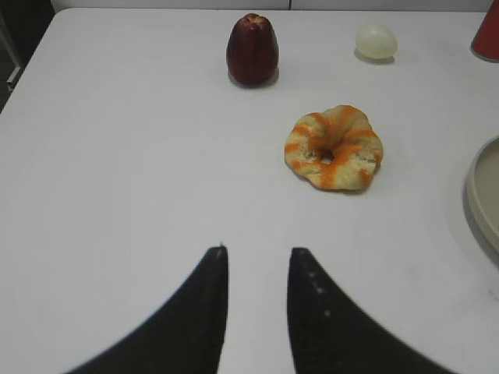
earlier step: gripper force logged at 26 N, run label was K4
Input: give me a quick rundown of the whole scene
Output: A white tabletop with a golden-brown pastry a bit above and right of center, and a dark red fruit- or vegetable-like item and a small pale rounded item near the back edge. A beige dish is cut off at the right edge and something red is cut off in the top right corner. Two dark gripper fingers come up from the bottom and aren't holding anything.
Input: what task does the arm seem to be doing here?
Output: probably picking up food items
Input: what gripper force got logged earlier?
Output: 26 N
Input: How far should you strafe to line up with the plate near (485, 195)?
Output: Right: 22.6 cm
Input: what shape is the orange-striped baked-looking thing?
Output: roughly a ring
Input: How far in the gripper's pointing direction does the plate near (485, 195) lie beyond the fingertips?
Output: Around 24.8 cm
